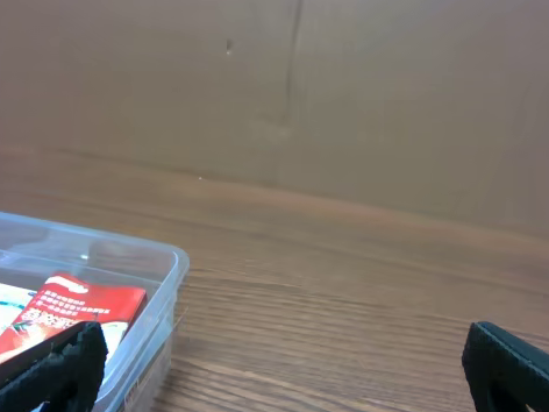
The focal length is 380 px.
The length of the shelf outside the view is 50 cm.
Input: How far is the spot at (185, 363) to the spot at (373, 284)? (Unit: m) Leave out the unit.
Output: 0.229
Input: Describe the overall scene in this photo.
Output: A clear plastic container holding a red and white packet sits at the left on a brown wood-grain surface. A plain brownish panel rises behind it, and dark gripper fingers show at the lower left and right edges. The rest of the surface is empty.
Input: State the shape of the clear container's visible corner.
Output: Rounded
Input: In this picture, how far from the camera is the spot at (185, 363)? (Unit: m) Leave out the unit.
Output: 0.309
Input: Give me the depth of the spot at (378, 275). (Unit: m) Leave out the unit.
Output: 0.452
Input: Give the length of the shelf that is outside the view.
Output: The shelf outside the view is 50 cm long.
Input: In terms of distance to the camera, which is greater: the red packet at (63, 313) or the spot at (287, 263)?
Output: spot at (287, 263)
